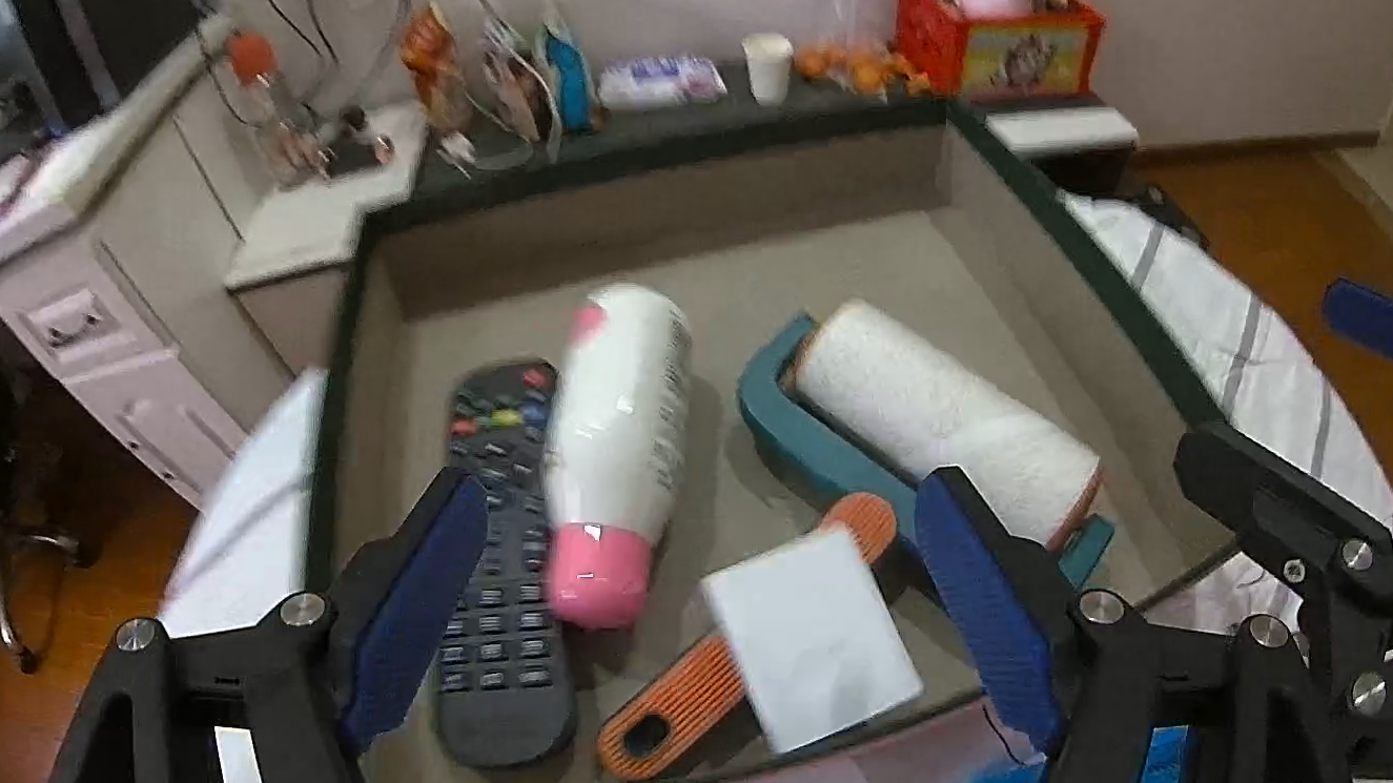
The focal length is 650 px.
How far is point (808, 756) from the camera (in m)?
0.12
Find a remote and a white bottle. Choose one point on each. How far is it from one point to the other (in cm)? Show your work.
Remote: at (503, 693), depth ≈ 15.2 cm
White bottle: at (614, 460), depth ≈ 17.7 cm
Gap across the image ≈ 7.2 cm
Depth gap = 17.7 - 15.2 = 2.5 cm
Total distance = √(gap across the image² + depth gap²) = √(7.2² + 2.5²) = 7.6 cm
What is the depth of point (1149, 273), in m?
0.26
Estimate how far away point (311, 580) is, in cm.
14.7
